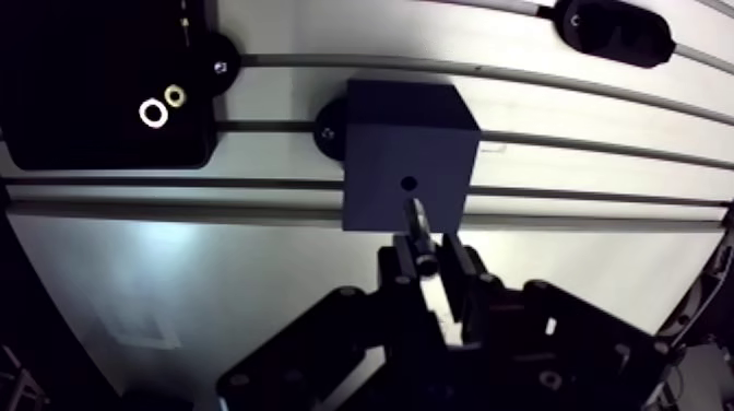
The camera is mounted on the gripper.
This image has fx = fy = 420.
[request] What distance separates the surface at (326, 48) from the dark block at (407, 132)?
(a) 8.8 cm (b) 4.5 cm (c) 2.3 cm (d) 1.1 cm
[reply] a
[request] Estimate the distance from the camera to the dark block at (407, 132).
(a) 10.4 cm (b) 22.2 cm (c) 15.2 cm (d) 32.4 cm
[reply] b
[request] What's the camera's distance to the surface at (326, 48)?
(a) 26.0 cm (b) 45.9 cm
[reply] a
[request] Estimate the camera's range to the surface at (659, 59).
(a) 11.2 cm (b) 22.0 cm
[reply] b
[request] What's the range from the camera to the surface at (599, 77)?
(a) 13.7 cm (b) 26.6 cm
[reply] b
